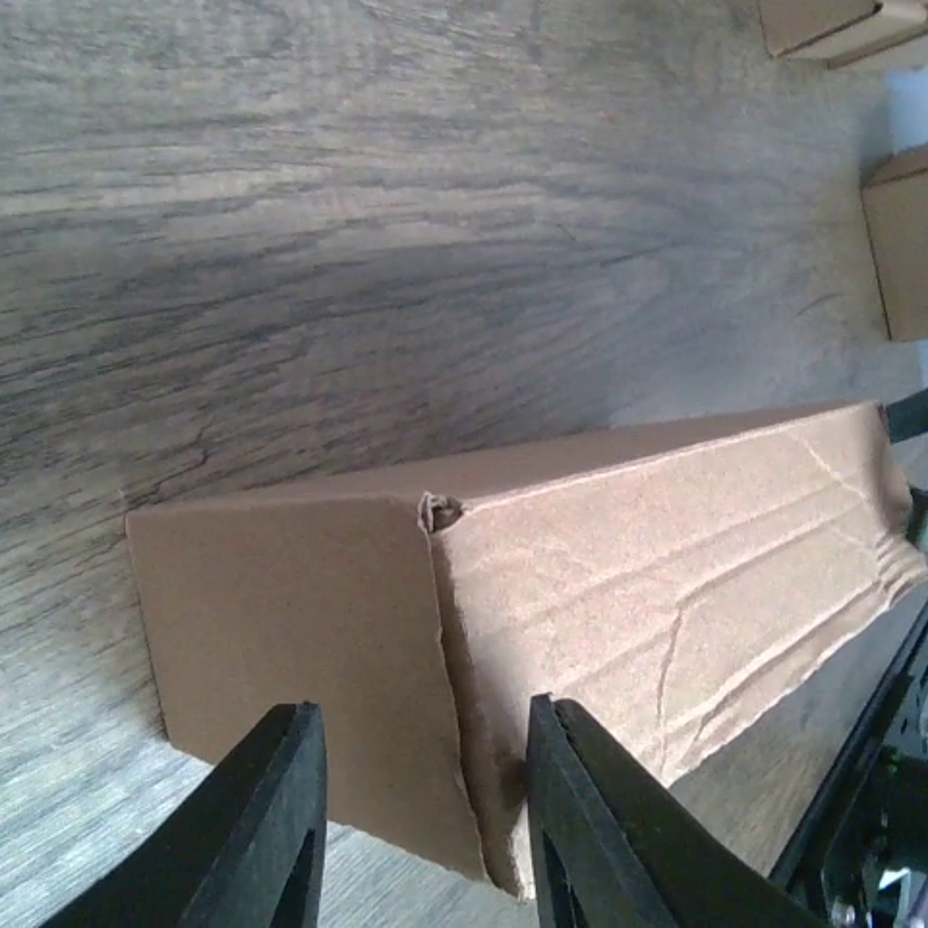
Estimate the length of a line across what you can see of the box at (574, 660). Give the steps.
Real size ≈ 16.9 cm
Opposite edges: (169, 729), (886, 608)
Size in the image = √((886 - 169)² + (729 - 608)²) = 727 px
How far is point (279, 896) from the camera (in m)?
0.078
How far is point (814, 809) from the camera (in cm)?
40.2
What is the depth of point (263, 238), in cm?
18.2
